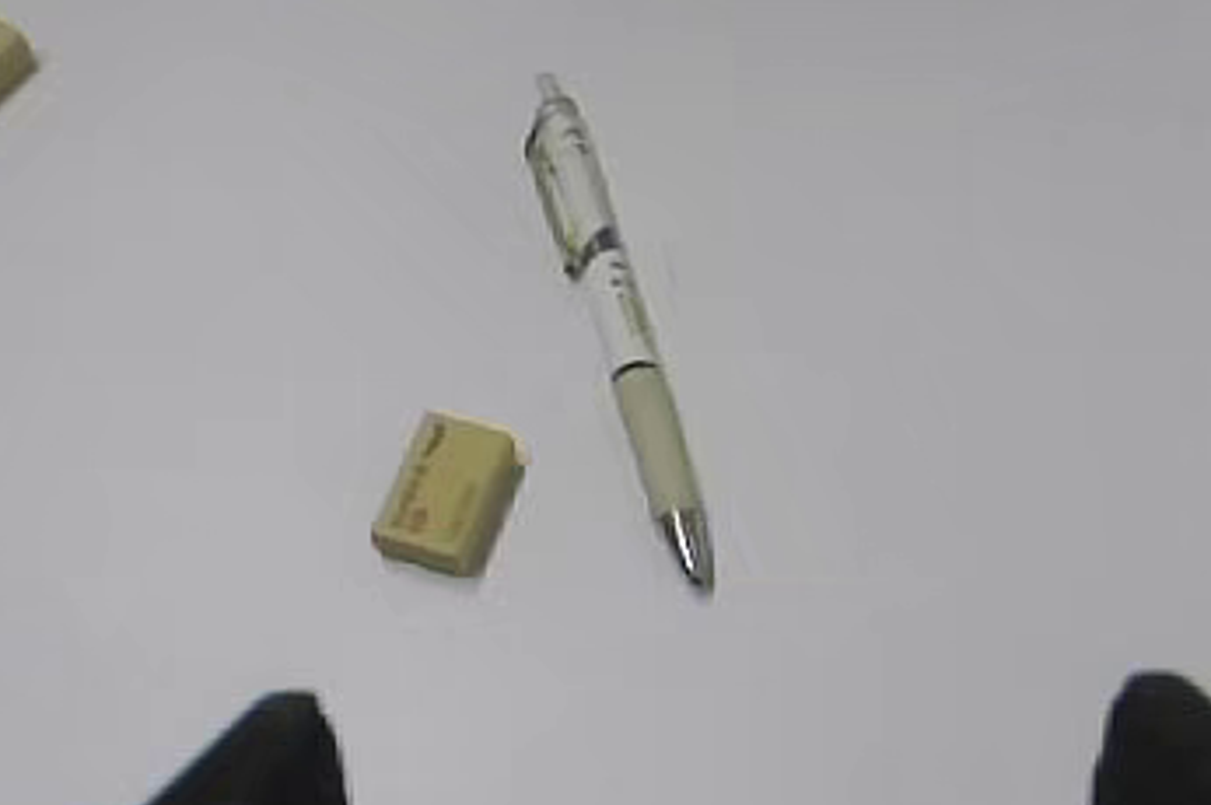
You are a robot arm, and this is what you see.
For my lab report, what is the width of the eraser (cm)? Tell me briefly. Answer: 2.5 cm
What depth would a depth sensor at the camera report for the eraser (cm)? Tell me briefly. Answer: Roughly 37.0 cm from the viewpoint.
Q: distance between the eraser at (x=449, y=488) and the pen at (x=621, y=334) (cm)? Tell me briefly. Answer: Straight line: 5.5 cm.
